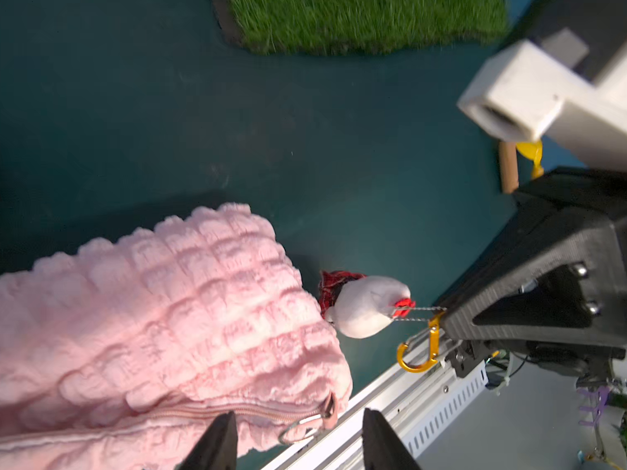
Operator: Tell me the distance from the viewpoint to the point at (390, 255). Roughly is fine. Reply in plain English.
Robot: Somewhere near 35 cm.
Operator: the depth at the point at (358, 150)? Roughly is fine. Reply in plain English.
Robot: It's 33 cm away.
Operator: Depth ordering question: the point at (455, 160) in front of the point at (112, 257) relative to the camera? Answer yes or no.
Robot: No
Operator: Determine the distance from the point at (455, 160) to the point at (56, 129). Roughly is fine. Reply in plain English.
Robot: My estimate is 45 cm.
Operator: Camera-to-point at (302, 133) range? Roughly is fine. Reply in plain English.
Robot: Estimated at 30 cm.
Operator: What depth does the camera see the point at (56, 129) at? Roughly is fine. Reply in plain English.
Robot: Maybe 20 cm.
Operator: distance the point at (112, 257) and the point at (358, 150)
Roughly is fine. Reply in plain English.
Robot: It comes to 26 cm.
